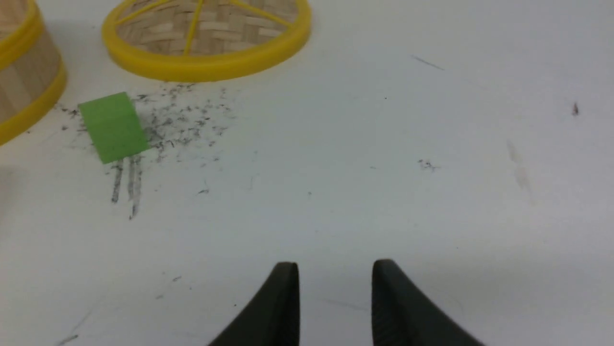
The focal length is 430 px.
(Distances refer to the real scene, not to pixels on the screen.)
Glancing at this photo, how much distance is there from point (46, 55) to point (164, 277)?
250mm

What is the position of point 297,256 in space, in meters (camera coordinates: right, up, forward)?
(-0.011, -0.045, 0.260)

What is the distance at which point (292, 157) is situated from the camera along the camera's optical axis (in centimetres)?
32.5

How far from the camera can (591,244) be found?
0.26 metres

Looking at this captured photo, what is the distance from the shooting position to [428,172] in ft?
1.02

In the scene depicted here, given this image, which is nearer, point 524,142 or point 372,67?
point 524,142

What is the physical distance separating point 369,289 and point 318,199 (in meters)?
0.08

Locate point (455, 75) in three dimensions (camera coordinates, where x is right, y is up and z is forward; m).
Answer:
(0.129, 0.097, 0.403)

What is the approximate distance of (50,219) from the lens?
11.23 inches

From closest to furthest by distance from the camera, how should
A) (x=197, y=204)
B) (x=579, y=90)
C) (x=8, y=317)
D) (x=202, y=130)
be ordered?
(x=8, y=317), (x=197, y=204), (x=202, y=130), (x=579, y=90)

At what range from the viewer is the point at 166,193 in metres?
0.30

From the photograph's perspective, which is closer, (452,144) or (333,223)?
(333,223)

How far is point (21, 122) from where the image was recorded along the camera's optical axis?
0.35m

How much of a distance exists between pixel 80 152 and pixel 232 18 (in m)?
0.20

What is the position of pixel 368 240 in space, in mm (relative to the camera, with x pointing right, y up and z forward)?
(32, -37, 267)

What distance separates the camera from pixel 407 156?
323 millimetres

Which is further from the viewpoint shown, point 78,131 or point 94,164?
point 78,131

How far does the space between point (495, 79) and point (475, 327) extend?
25.3cm

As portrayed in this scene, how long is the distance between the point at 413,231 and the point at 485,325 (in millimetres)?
68

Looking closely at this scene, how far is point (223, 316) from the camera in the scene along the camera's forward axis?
0.23 meters

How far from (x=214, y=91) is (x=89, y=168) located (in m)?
0.13

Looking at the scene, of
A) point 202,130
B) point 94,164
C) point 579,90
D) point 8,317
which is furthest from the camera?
point 579,90

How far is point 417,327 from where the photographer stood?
0.08 m
